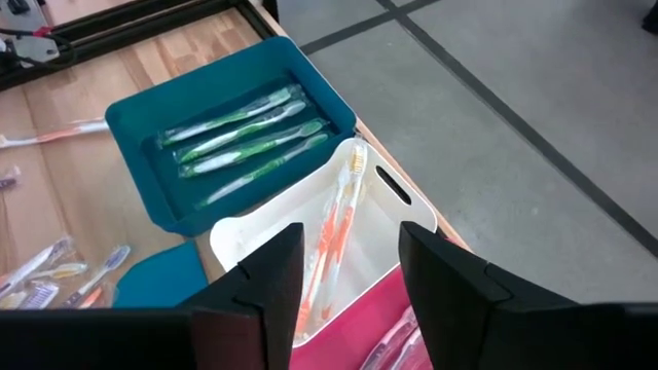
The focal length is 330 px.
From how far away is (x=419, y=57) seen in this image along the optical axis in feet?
5.782

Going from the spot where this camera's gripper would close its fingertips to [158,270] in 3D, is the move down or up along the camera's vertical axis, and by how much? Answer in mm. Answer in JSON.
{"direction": "down", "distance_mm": 79}

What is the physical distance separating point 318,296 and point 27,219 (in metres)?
0.361

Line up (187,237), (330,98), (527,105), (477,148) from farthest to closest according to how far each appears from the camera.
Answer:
(527,105)
(477,148)
(330,98)
(187,237)

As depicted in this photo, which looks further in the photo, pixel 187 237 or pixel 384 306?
pixel 187 237

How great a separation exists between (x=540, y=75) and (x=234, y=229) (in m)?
1.940

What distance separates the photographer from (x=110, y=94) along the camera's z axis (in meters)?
0.488

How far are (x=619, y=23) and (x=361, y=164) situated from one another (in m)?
2.496

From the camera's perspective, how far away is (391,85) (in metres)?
1.662

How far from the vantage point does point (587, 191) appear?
4.698 feet

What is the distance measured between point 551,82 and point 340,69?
1.094 meters

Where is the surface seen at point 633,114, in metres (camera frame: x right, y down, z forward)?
(1.513, -0.343, 1.641)

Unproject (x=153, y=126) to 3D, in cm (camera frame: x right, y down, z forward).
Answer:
(-23.3, -7.6, 44.7)

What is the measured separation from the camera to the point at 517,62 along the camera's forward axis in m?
1.776

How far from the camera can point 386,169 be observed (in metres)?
0.369

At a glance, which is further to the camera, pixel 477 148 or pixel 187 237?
pixel 477 148

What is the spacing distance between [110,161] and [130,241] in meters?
0.119

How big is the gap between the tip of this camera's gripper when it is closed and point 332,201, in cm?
25.5

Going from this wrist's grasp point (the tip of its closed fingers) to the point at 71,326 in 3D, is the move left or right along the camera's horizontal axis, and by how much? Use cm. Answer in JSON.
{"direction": "left", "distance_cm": 3.8}

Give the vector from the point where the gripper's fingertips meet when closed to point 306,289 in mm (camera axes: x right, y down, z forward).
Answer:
(-32, 87, 227)

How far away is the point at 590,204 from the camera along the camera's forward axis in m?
1.406

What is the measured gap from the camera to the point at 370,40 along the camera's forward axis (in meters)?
1.806

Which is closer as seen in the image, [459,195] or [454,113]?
[459,195]

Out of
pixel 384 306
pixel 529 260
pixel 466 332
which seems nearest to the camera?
pixel 466 332

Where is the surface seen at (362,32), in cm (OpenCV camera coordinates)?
(19.0, -83.2, 183.5)

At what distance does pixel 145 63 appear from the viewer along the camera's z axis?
518 mm

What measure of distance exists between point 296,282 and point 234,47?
531 mm
